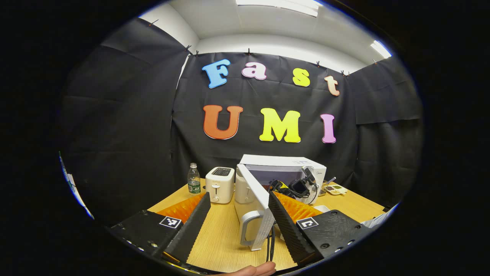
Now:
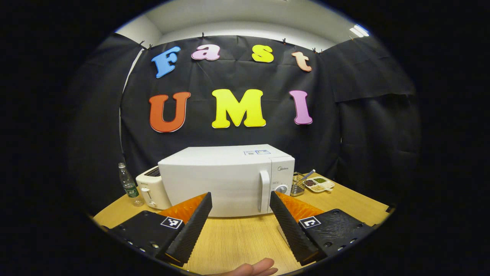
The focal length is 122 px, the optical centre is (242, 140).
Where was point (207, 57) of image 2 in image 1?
[256, 76]
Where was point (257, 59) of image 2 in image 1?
[297, 83]
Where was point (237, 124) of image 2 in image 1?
[279, 139]
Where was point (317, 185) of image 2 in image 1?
[334, 190]
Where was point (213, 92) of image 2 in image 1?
[262, 110]
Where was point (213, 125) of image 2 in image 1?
[260, 138]
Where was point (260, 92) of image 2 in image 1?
[298, 114]
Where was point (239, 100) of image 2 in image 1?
[281, 119]
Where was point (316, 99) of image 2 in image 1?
[341, 121]
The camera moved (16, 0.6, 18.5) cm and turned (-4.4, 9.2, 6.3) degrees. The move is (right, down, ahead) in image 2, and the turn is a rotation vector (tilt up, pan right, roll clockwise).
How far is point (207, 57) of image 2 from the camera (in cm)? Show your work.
Same point in image 1: (256, 76)
Lens distortion: too large to triangulate
Depth: about 68.6 cm
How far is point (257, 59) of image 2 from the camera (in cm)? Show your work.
Same point in image 1: (297, 83)
Lens distortion: too large to triangulate
Depth: about 74.4 cm
